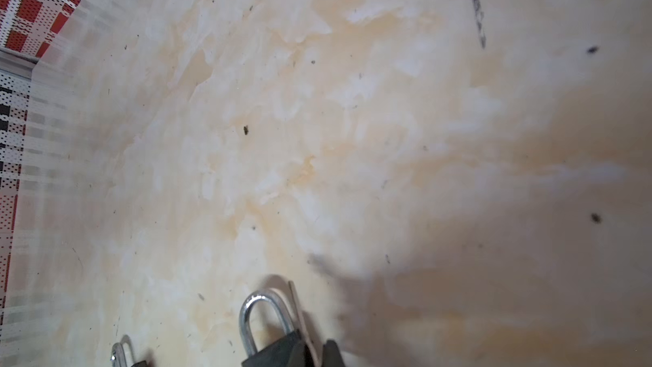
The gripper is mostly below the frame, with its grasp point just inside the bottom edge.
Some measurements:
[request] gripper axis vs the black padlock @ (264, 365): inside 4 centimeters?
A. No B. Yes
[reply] B.
